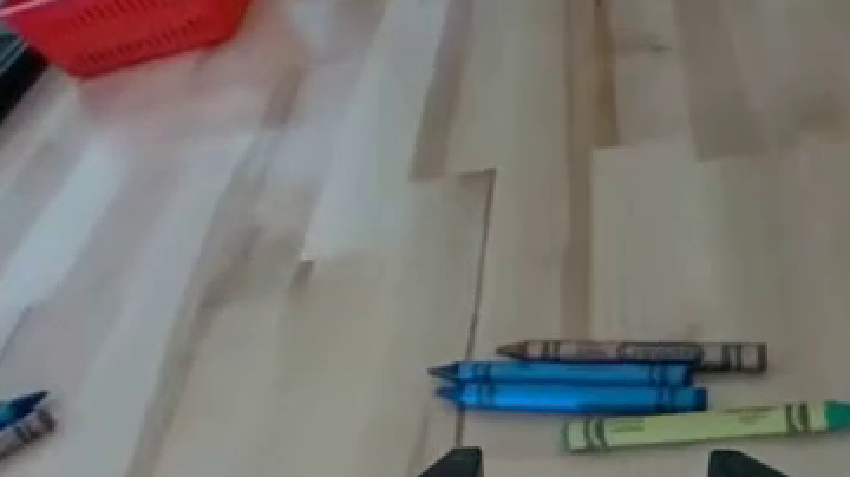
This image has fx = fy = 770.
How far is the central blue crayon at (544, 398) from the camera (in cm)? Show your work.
Actual span ≈ 9.0 cm
Endpoints: (440, 396), (704, 403)
Apparent span = sqrt((704 - 440)^2 + (403 - 396)^2) = 264 px
Depth = focal length * actual span / apparent span = 770 * 9.0 / 264 = 26.2 cm
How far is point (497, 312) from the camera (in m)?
0.290
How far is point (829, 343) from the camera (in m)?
0.246
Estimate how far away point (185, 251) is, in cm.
36.5
